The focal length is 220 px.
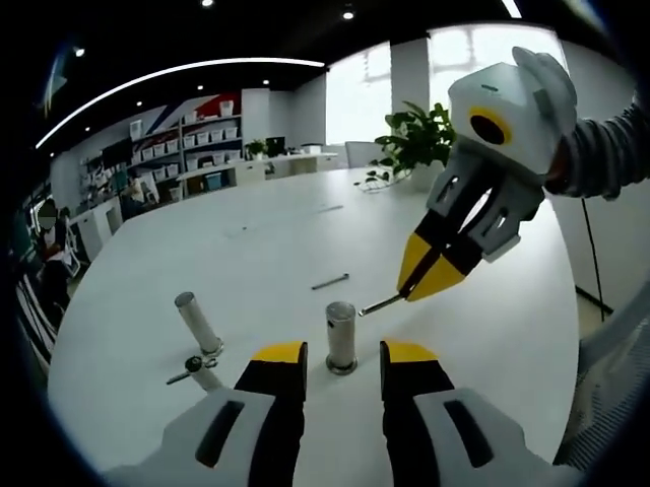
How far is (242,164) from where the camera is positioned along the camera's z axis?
7.947ft

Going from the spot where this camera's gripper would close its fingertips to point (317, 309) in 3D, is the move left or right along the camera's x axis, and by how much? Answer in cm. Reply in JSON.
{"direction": "left", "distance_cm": 2.7}

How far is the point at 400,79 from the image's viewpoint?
221.6 centimetres

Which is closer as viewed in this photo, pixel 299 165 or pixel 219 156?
pixel 299 165

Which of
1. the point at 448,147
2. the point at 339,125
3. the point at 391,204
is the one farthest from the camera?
the point at 339,125

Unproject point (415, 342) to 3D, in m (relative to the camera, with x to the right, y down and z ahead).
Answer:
(0.073, 0.089, 0.181)

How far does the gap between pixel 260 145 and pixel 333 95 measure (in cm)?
203.1

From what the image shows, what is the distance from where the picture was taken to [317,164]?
305.7 cm

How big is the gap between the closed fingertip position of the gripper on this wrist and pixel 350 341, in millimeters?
28

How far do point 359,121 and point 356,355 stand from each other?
392.6 cm

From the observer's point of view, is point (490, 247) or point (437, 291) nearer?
point (490, 247)

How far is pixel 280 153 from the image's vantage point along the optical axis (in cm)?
334.7

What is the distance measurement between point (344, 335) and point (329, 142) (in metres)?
4.576

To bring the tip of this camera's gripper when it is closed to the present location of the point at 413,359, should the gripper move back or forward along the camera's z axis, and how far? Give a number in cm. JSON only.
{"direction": "back", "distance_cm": 3.3}

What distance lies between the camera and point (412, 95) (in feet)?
7.191

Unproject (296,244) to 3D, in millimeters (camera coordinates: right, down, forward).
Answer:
(-74, -8, 367)

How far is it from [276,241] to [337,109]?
424.8cm

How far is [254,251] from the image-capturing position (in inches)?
13.56

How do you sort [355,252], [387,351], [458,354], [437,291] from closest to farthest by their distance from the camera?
[387,351]
[437,291]
[458,354]
[355,252]

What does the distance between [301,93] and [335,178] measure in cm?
494.2

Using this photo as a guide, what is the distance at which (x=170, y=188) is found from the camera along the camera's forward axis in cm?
346.8

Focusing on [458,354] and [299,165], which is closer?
[458,354]

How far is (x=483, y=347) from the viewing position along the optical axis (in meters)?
0.163

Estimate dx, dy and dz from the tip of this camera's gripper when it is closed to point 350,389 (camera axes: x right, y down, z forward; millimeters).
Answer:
(6, 51, 27)

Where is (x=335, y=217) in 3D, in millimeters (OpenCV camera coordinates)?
(-7, -71, 485)

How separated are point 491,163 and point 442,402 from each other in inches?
5.98

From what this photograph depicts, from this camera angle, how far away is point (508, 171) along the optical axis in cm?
10.7
